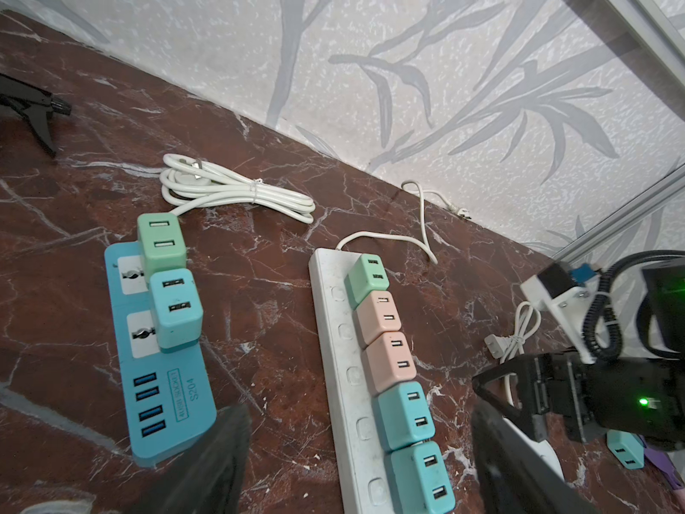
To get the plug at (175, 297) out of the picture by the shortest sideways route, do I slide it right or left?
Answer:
left
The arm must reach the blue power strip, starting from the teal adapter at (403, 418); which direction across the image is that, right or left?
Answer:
left
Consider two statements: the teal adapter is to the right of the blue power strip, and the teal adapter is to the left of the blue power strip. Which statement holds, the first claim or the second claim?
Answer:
the first claim
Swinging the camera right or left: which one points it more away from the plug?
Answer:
right
